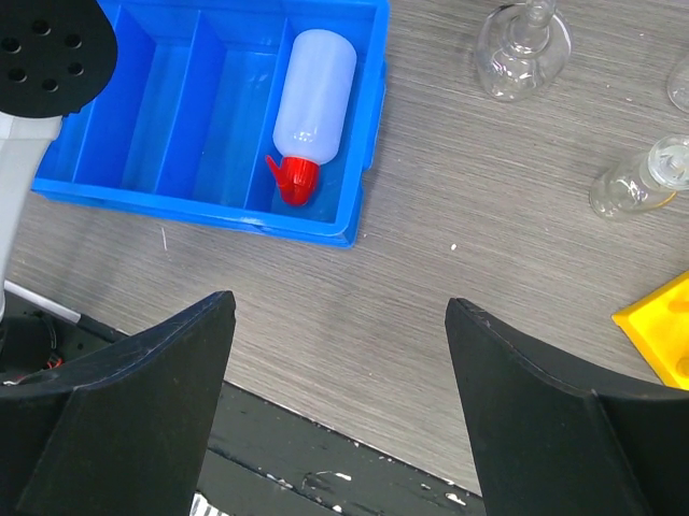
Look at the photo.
Q1. Of left or right, which half of the picture contains the part of the blue bin seen at (173, 144)?
A: left
B: right
A1. A

Q2. Sweeping your eyes across from the left edge, would the blue bin seen at (173, 144) be seen after or before the midpoint?
A: before
B: after
A2. A

